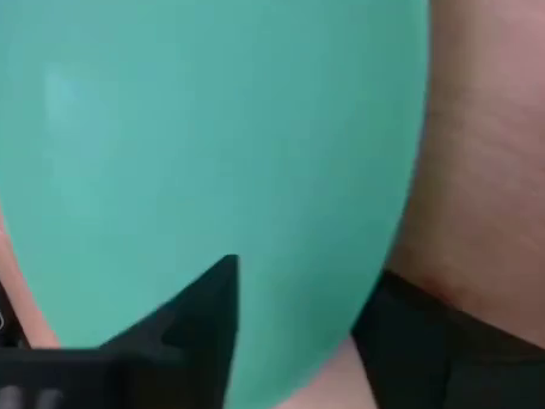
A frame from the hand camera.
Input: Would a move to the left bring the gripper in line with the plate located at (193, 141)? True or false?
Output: True.
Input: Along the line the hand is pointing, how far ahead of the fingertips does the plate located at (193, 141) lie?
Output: 2.6 centimeters more.
